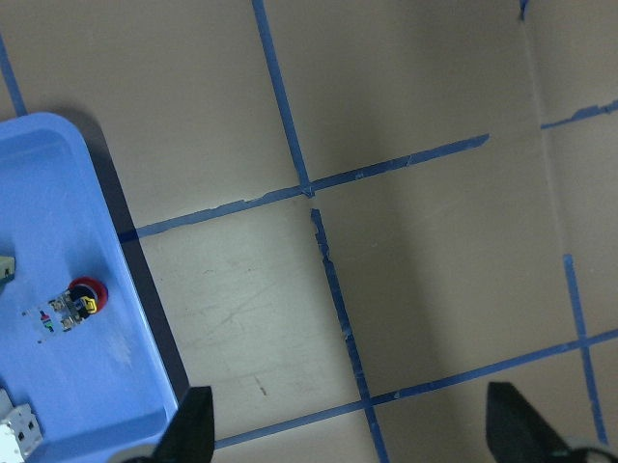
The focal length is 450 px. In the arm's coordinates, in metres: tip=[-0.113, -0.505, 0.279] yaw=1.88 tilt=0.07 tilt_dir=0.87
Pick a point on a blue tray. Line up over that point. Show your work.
Blue tray: at (95, 386)
Where the gripper would land: (314, 245)
Error right in the picture ~ -0.225 m
Error up in the picture ~ -0.141 m
Picture right, in the arm's axes = (cos(yaw), sin(yaw)) = (cos(1.88), sin(1.88)) = (-0.304, 0.953)
Picture up, in the arm's axes = (-sin(yaw), cos(yaw)) = (-0.953, -0.304)
Move = error right * picture right + error up * picture up = -0.225 * (-0.304, 0.953) + (-0.141) * (-0.953, -0.304) = (0.203, -0.172) m
New position = tip + move = (-0.113, -0.505) + (0.203, -0.172) = (0.090, -0.677) m
Length of the move = sqrt(0.203**2 + (-0.172)**2) = 0.266 m
Already lined up (within 0.02 m)? 0.266 >= 0.02, so no
